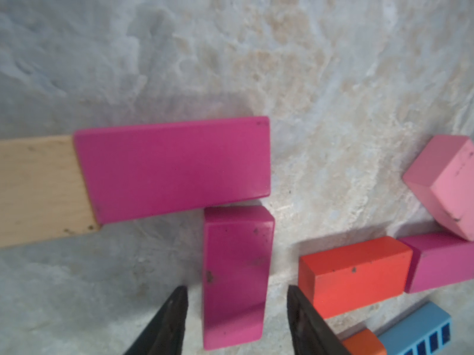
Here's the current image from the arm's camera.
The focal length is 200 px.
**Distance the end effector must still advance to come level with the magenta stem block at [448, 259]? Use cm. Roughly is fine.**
2 cm

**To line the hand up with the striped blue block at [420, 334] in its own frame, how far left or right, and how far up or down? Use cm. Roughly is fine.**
Right: 13 cm, then down: 7 cm

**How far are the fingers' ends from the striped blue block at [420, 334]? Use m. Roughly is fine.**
0.15 m

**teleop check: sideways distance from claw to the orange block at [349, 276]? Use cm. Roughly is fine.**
Right: 6 cm

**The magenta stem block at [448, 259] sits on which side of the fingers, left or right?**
Right

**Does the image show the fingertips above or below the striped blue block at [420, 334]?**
Above

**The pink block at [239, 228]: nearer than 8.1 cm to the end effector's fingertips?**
Yes

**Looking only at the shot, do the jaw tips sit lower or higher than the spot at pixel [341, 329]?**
Higher

